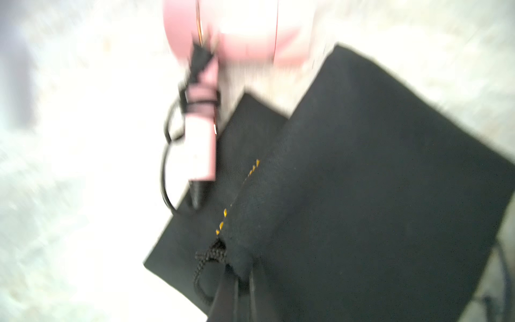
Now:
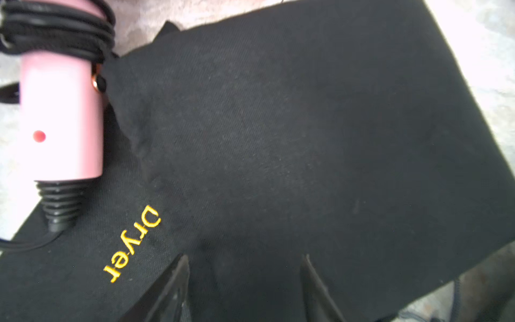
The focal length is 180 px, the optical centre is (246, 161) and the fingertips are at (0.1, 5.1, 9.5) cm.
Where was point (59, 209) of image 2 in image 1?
[197, 196]
